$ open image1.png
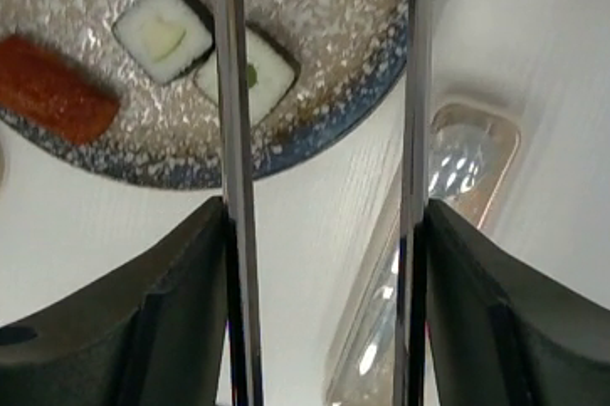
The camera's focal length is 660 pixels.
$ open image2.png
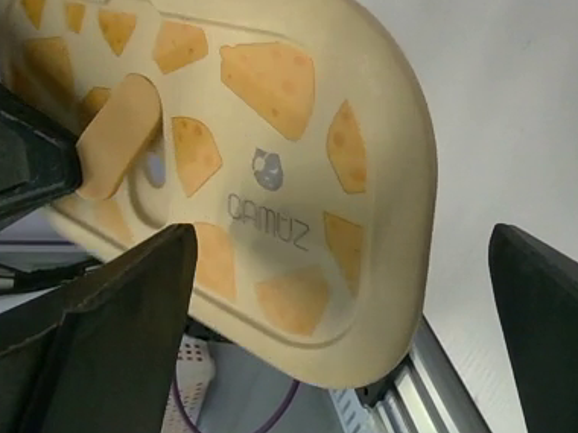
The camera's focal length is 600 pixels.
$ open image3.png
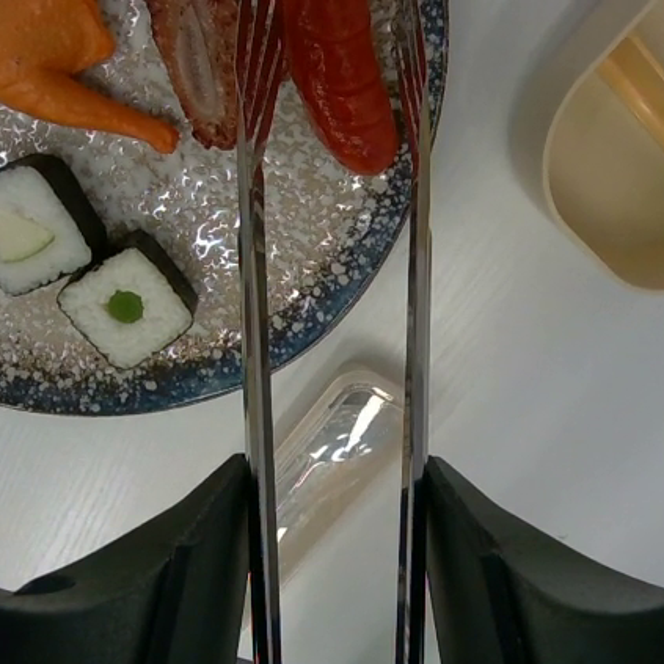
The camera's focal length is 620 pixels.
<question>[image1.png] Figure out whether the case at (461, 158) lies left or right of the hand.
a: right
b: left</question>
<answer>a</answer>
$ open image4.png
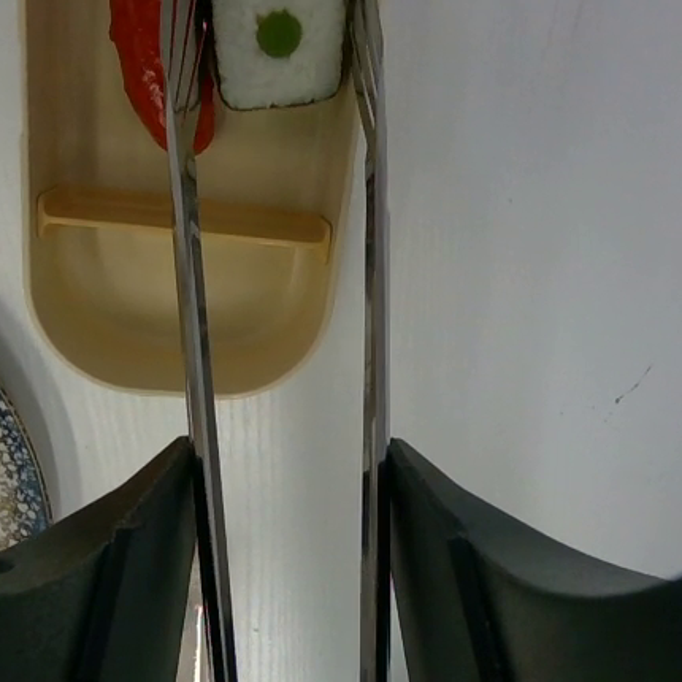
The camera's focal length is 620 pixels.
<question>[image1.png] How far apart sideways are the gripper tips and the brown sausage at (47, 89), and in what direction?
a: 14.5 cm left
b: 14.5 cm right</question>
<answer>a</answer>
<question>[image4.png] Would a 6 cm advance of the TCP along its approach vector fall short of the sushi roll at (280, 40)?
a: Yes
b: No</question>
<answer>a</answer>
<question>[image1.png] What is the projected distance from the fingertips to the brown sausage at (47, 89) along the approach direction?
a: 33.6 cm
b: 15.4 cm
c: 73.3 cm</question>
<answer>b</answer>
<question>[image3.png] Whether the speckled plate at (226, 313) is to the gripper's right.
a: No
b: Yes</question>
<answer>a</answer>
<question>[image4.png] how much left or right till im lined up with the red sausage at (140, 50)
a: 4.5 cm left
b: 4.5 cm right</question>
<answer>a</answer>
